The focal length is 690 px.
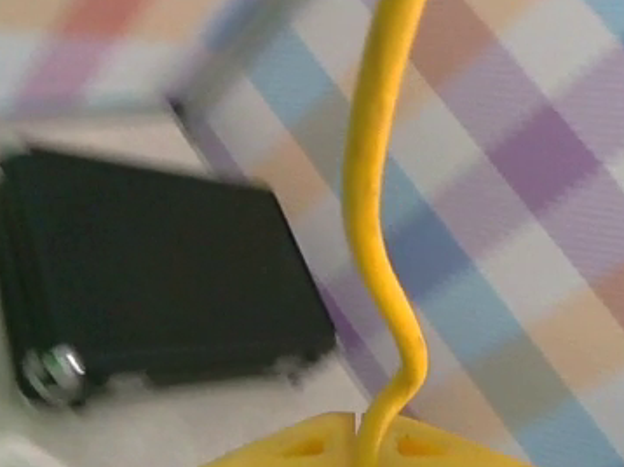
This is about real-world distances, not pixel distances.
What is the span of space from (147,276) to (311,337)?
17.2 cm

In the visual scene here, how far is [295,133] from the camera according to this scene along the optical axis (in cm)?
83.9

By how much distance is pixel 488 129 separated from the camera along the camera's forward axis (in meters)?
0.719

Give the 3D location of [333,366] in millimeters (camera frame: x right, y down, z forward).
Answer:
(25, 143, 751)

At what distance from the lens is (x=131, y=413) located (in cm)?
55.1

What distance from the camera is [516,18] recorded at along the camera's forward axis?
0.681 metres

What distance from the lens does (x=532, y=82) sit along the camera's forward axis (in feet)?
2.253

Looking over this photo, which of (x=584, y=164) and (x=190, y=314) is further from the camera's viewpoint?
(x=584, y=164)

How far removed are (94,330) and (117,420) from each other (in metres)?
0.088

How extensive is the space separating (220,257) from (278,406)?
0.509ft

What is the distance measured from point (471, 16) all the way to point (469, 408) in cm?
44.1

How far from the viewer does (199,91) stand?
0.863 m

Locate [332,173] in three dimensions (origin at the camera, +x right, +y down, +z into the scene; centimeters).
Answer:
(2.5, -7.3, 82.4)

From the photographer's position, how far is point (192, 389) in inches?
23.82

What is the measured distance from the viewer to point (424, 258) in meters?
0.786

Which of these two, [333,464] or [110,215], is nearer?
[333,464]

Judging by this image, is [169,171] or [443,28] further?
[443,28]
